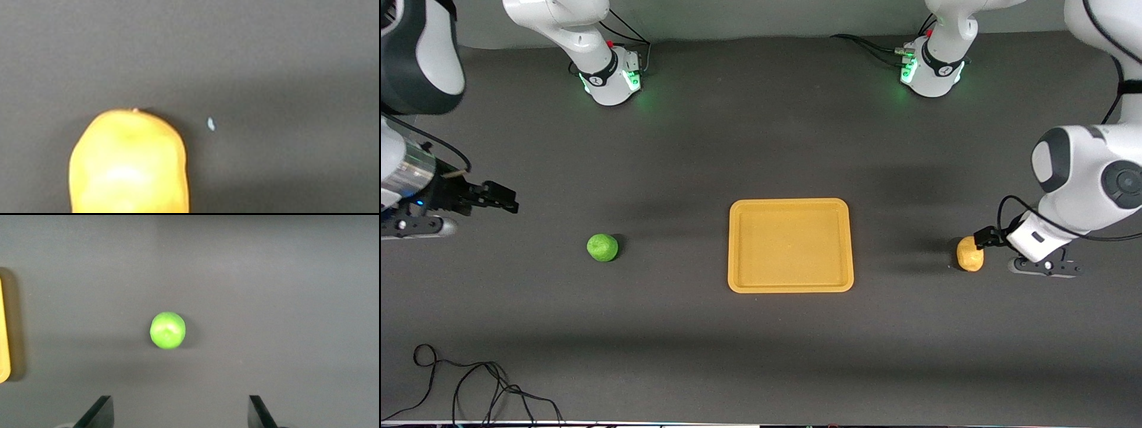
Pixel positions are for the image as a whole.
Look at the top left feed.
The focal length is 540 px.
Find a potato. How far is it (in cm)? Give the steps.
Pixel: (127, 195)
Edges: (69, 198), (189, 198)
Size in the image = 189 - 69 = 120 px
Physical size ≈ 6.1 cm
Depth = focal length * physical size / size in the image = 540 * 6.1 / 120 = 27.4 cm
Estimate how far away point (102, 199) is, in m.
0.26
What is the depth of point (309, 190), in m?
0.31
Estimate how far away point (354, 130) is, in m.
0.31
